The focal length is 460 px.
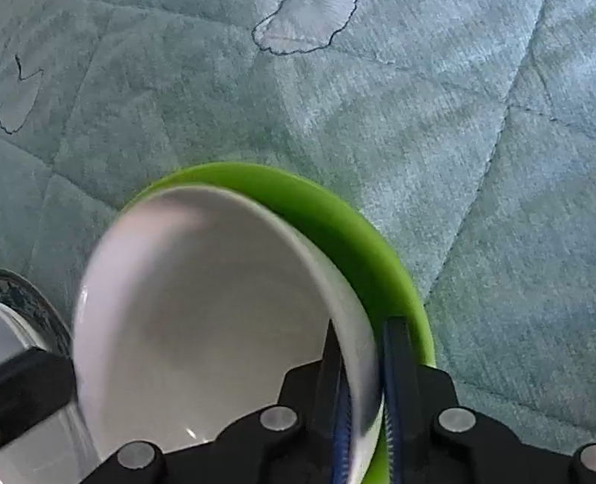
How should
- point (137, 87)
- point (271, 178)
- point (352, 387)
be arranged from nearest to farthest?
point (352, 387), point (271, 178), point (137, 87)

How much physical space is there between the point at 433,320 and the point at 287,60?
0.118 m

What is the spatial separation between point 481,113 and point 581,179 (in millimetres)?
44

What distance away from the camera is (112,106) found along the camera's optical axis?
0.700ft

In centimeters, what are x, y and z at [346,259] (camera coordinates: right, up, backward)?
(1.3, -0.5, -12.4)

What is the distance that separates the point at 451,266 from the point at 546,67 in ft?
0.272

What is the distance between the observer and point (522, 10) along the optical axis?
144 mm

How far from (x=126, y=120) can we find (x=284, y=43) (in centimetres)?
8.7

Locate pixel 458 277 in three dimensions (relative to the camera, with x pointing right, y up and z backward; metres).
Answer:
(0.056, -0.013, -0.155)

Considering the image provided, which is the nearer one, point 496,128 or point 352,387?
point 352,387

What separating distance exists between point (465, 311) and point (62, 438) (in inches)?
7.95

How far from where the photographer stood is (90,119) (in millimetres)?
219

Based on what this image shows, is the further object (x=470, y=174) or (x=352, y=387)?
(x=470, y=174)

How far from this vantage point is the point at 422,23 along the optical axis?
15.9cm

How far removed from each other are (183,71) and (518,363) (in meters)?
0.187

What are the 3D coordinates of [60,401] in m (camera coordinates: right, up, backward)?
(-0.077, -0.051, -0.126)

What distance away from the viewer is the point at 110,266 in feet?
0.443

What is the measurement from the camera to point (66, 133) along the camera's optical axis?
226 mm

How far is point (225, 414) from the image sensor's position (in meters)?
0.149

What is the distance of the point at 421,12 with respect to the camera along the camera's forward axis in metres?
0.159

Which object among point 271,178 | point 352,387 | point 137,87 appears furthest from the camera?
point 137,87

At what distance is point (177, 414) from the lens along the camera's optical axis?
14.7 cm

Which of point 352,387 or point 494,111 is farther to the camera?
point 494,111
